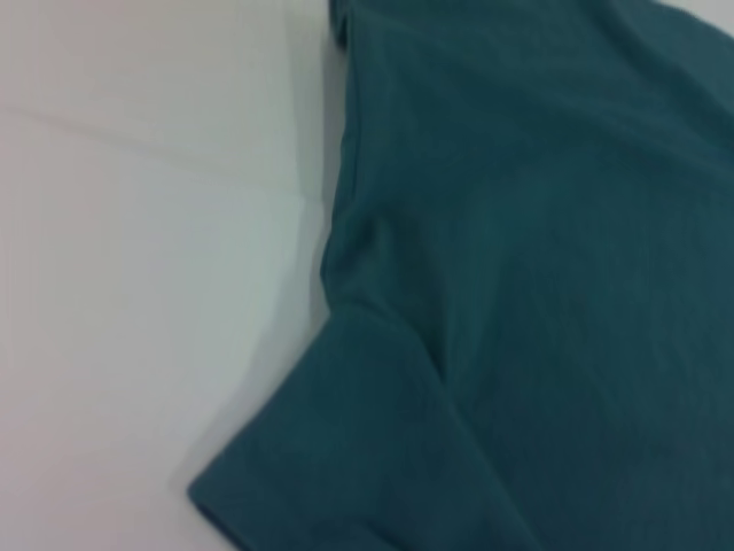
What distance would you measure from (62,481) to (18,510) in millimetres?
12

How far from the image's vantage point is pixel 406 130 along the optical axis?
0.318 m

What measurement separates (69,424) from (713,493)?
231 mm

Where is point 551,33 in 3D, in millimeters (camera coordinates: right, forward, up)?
(124, 454, 158)

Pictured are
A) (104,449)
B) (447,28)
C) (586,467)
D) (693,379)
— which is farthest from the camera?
(447,28)

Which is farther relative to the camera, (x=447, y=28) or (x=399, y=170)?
(x=447, y=28)

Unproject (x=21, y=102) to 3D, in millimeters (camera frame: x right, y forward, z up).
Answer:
(-122, 255, 64)

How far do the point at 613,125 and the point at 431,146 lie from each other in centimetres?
14.6

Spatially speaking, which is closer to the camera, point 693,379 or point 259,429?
point 259,429

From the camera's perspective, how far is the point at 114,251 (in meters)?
0.233

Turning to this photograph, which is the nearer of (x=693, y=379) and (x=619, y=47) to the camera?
(x=693, y=379)

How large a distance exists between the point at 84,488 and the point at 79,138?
5.13 inches

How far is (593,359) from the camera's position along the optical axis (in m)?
0.287

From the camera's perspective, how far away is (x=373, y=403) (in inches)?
8.86

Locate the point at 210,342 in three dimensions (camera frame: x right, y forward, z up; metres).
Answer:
(-0.048, 0.226, -0.021)

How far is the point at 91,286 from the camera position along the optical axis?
222 millimetres

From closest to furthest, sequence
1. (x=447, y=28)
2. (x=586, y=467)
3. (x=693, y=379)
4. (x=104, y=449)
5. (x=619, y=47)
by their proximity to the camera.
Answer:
(x=104, y=449) < (x=586, y=467) < (x=693, y=379) < (x=447, y=28) < (x=619, y=47)

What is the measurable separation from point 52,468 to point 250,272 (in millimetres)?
92

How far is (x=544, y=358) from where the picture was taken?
276mm

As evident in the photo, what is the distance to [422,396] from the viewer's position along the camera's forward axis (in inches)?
8.97

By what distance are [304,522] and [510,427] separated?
0.284 feet

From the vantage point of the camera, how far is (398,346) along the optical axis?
0.235 metres

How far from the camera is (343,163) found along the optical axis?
11.39 inches
